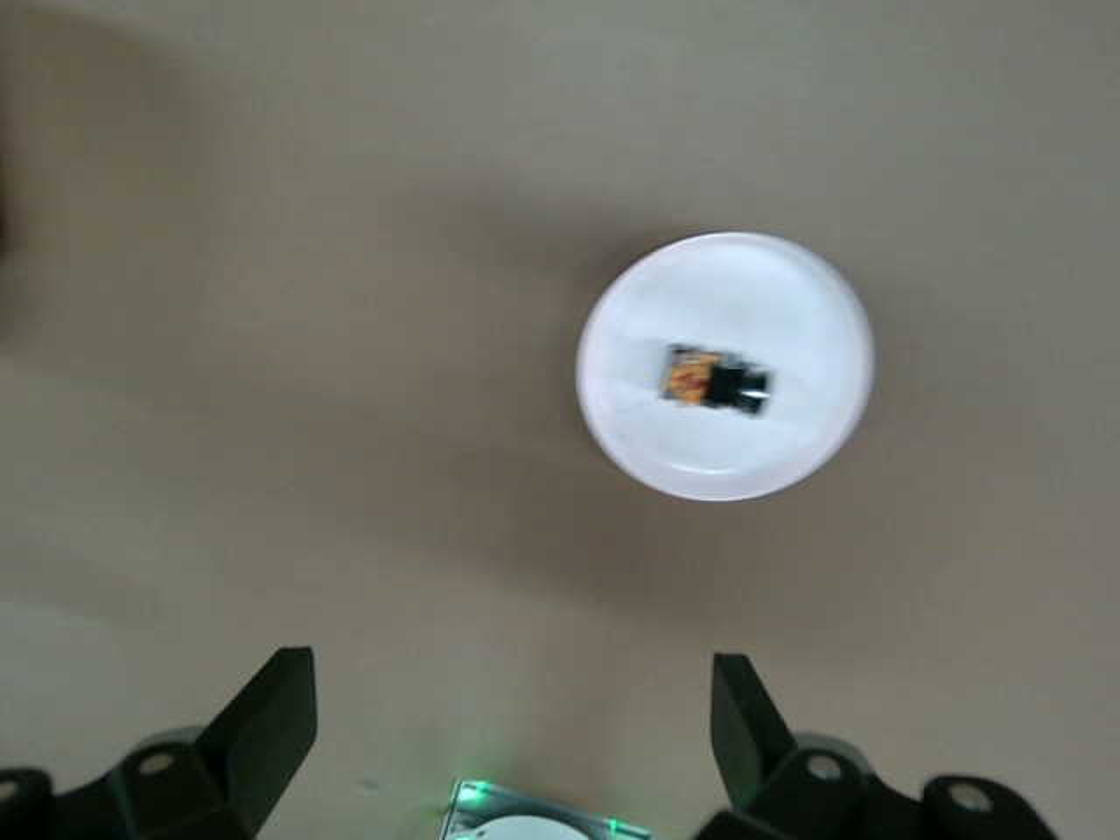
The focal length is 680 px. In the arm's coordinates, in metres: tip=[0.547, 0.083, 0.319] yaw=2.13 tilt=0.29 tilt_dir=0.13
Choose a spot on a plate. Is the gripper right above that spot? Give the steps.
Plate: at (753, 296)
Going straight down, the gripper lands at: (600, 339)
Error right in the image ≈ 0.098 m
Error up in the image ≈ 0.031 m
Image right, in the arm's axes = (cos(yaw), sin(yaw)) = (cos(2.13), sin(2.13)) = (-0.531, 0.848)
Image up, in the arm's axes = (-sin(yaw), cos(yaw)) = (-0.848, -0.531)
Move = error right * image right + error up * image up = 0.098 * (-0.531, 0.848) + 0.031 * (-0.848, -0.531) = (-0.078, 0.067) m
Goal = tip + move = (0.547, 0.083) + (-0.078, 0.067) = (0.469, 0.150) m
Length of the move = sqrt((-0.078)^2 + 0.067^2) = 0.103 m
Lined up (within 0.02 m)? 0.103 >= 0.02, so no
